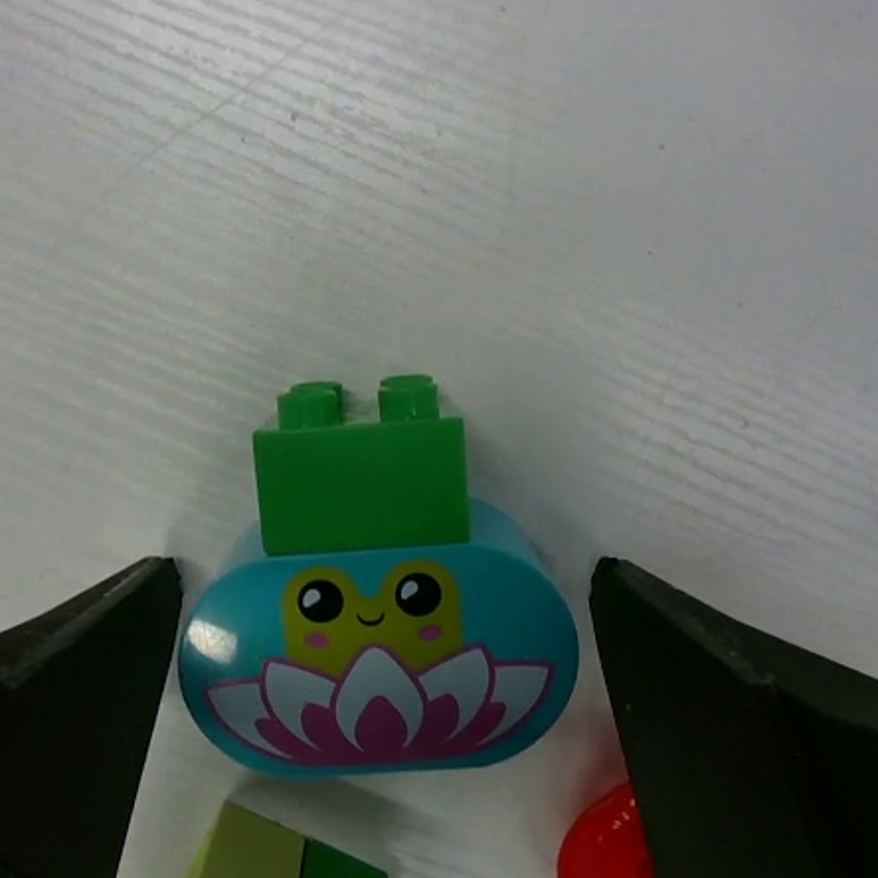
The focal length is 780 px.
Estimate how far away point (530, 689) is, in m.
0.121
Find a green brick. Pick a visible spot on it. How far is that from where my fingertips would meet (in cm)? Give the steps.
Where the fingertips would meet: at (381, 576), depth ~ 14.9 cm
Green brick: at (345, 479), depth ~ 11.6 cm
Forward = object depth - fingertip depth = 11.6 - 14.9 = -3.3 cm
Right of the fingertips ~ -0.5 cm
Down from the fingertips ~ -1.9 cm
Distance = sqrt(forward**2 + right**2 + down**2) = sqrt((-3.3)**2 + (-0.5)**2 + (-1.9)**2) = 3.8 cm
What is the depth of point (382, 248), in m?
0.139
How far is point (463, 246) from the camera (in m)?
0.138
